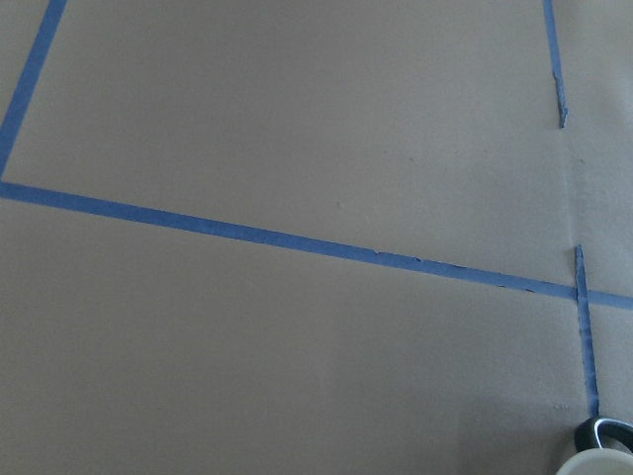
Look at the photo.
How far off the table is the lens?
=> roughly 11.1 in
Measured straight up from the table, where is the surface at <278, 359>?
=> roughly 0.0 in
